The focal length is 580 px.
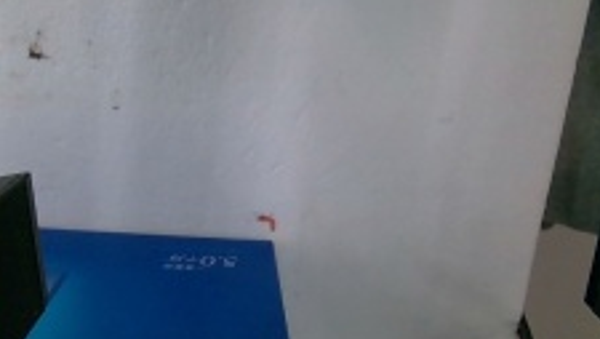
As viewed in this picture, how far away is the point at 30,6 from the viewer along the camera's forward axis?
0.828 feet

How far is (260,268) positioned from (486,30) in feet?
0.507

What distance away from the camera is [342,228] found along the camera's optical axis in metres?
0.299

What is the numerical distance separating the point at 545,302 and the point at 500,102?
0.907 meters

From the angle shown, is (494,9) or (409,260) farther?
(409,260)

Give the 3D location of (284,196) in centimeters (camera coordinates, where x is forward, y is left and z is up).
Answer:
(29.1, 0.9, -1.4)

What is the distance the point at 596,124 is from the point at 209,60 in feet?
0.844

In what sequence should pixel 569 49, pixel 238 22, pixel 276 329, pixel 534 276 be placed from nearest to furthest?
pixel 276 329 < pixel 238 22 < pixel 569 49 < pixel 534 276

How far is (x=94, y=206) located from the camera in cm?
28.1

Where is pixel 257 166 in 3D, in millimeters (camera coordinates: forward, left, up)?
(285, 21, 1)

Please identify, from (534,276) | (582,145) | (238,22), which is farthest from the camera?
(534,276)

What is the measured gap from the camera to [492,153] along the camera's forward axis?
11.74 inches

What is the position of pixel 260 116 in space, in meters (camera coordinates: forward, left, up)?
(0.278, 0.020, 0.025)

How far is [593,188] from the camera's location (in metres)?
0.387

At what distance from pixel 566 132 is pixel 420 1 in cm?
16.9

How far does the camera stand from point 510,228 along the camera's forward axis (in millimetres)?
311

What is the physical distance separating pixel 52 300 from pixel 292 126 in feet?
0.436

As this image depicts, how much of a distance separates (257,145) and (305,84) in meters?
0.037

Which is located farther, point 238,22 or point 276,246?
point 276,246

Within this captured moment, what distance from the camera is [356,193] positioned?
29.5 centimetres

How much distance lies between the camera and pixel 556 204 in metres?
0.394

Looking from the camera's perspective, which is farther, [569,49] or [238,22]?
[569,49]

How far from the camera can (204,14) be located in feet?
0.861
